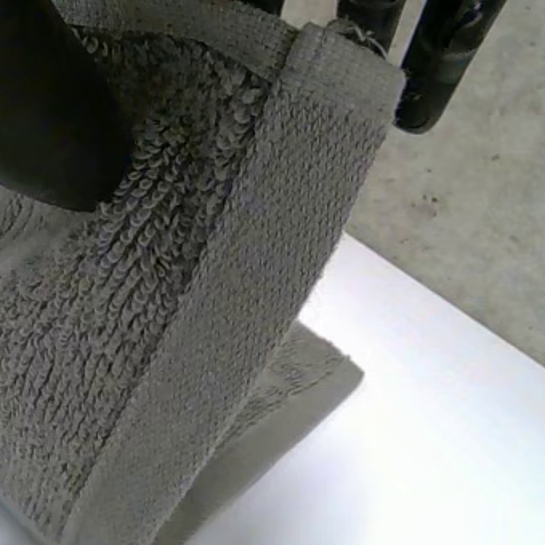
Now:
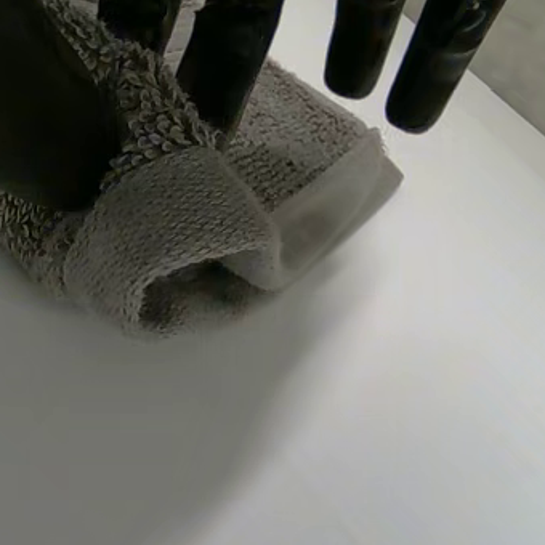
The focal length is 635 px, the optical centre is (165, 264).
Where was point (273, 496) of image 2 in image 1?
out of view
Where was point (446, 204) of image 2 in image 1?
[447, 452]
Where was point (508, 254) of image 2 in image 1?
[516, 496]
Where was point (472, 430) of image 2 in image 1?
out of view
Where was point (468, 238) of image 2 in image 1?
[474, 485]
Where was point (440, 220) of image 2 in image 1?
[443, 471]
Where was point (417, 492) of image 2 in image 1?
out of view
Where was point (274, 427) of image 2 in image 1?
out of view
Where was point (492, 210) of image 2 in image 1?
[492, 450]
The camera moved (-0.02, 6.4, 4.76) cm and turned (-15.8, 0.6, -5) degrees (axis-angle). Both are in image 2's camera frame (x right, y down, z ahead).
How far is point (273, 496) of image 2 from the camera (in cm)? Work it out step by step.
Same point in image 1: out of view, so can't triangulate
Depth ≈ 26.3 cm
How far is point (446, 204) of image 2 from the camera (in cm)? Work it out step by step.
Same point in image 1: (447, 452)
Lens distortion: small
Corrected for the turn = (447, 452) rotated by (15.8, -0.6, 5) degrees = (417, 294)
Parallax in y = 294 - 204 = 90 px
Pixels from centre = 294 - 264 = 30 px
Depth = (focal length · move down - pixels from centre · move ahead) / parallax = (635 · 6.4 - 30 · 4.76) / 90 = (4064 - 142.8) / 90 = 3921.2 / 90 = 43.6 cm
